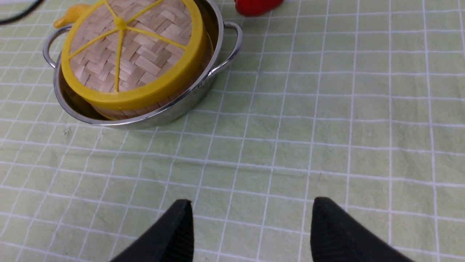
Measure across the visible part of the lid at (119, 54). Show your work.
Physical size ≈ 22.3 cm
Edges: (62, 54), (204, 54)
Size in pixels = 204 - 62 = 142 px
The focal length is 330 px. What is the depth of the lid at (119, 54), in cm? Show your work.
Depth = focal length × physical size / size in pixels = 330 × 22.3 / 142 = 51.8 cm
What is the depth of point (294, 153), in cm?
44.9
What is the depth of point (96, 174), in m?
0.51
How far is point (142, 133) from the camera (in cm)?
52.5
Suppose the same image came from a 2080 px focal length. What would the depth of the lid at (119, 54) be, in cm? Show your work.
Depth = focal length × physical size / size in pixels = 2080 × 22.3 / 142 = 326.6 cm
